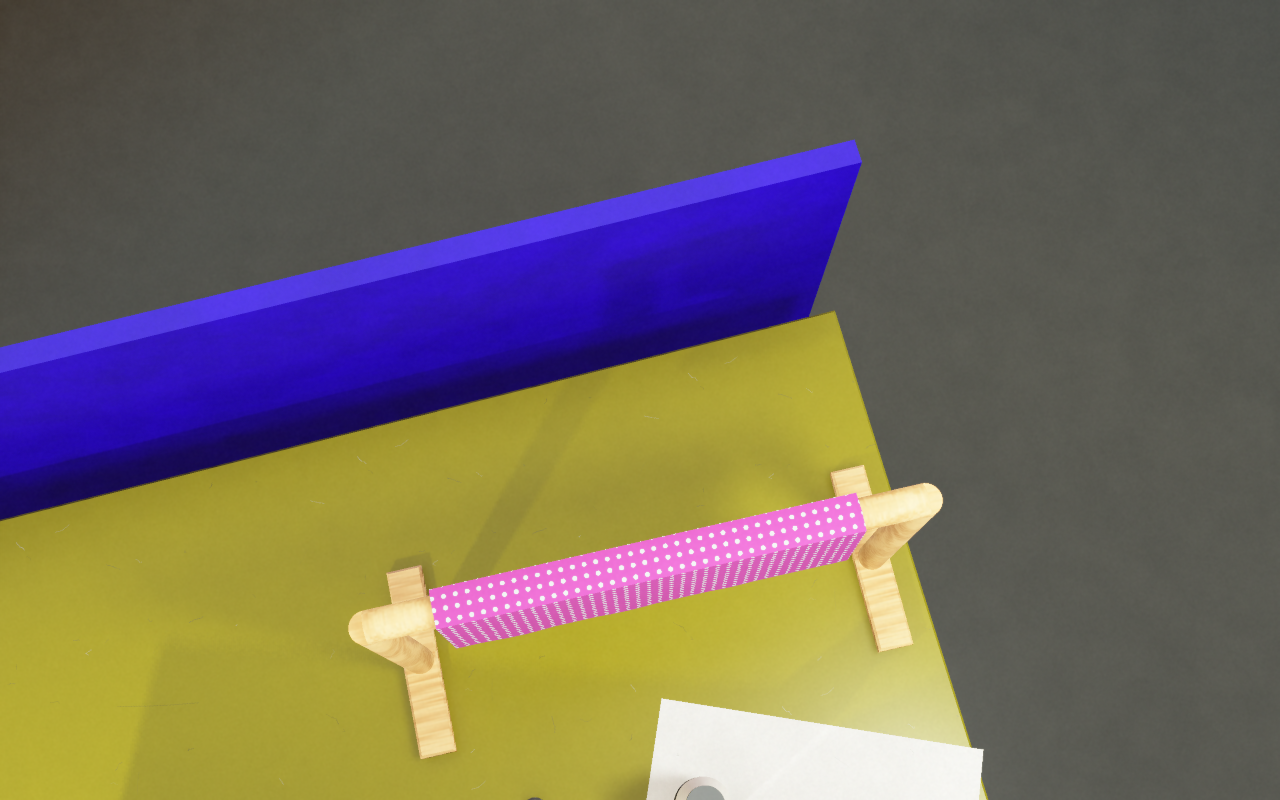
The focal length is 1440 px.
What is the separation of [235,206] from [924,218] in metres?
1.063

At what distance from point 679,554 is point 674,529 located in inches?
11.06

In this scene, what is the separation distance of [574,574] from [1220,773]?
138.4 cm

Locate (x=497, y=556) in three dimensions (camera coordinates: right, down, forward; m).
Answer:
(-0.124, 0.136, 1.253)

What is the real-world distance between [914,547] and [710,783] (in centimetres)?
103.4

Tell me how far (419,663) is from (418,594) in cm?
8.7

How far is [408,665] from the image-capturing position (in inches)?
44.79

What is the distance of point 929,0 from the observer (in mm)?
2311

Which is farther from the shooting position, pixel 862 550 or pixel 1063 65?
pixel 1063 65

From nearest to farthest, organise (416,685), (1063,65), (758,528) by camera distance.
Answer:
(758,528), (416,685), (1063,65)

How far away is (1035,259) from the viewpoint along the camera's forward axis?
219.3 centimetres

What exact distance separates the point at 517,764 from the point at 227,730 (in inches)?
9.73

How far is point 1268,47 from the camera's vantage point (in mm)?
2287

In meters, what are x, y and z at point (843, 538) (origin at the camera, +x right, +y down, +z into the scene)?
(0.140, 0.095, 0.991)

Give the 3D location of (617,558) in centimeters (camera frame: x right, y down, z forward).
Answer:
(-1.5, 10.8, 97.8)

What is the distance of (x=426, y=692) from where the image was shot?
1.210 metres

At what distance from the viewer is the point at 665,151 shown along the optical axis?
224.3 cm

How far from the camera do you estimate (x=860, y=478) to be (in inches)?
49.53

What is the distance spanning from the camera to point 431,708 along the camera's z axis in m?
1.207

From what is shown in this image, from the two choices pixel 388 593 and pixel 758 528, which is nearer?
pixel 758 528

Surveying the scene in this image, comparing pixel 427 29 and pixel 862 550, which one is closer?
pixel 862 550

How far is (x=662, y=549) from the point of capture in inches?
38.56

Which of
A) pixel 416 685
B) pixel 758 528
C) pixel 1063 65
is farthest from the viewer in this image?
pixel 1063 65
